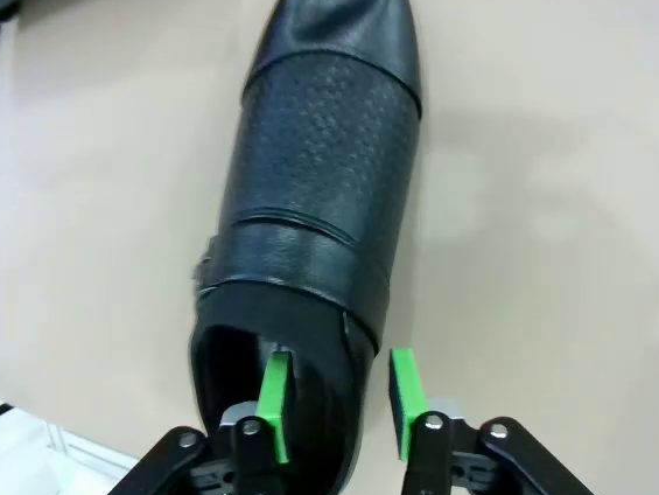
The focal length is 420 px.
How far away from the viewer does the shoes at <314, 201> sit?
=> around 5.8 in
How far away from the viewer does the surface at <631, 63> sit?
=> around 6.3 in
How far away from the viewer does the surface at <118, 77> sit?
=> around 9.2 in
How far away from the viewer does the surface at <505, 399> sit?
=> around 8.3 in
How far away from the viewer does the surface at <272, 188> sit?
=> around 5.9 in
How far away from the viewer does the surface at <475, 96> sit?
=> around 7.4 in
